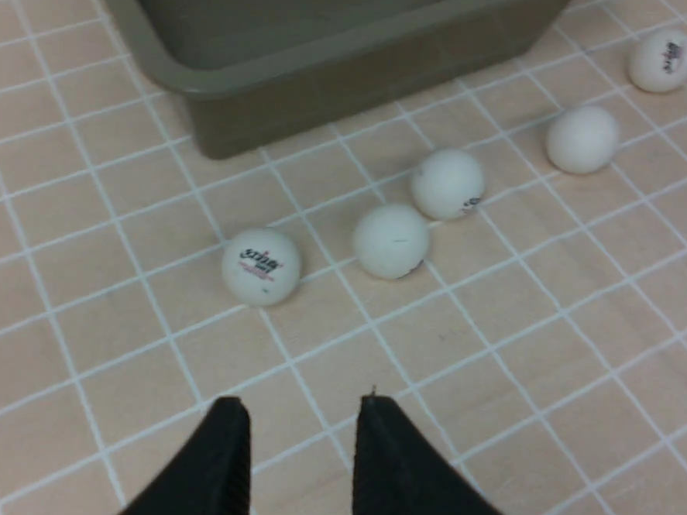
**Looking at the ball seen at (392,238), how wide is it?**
3.8 cm

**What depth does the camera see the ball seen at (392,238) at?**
Depth: 34.1 cm.

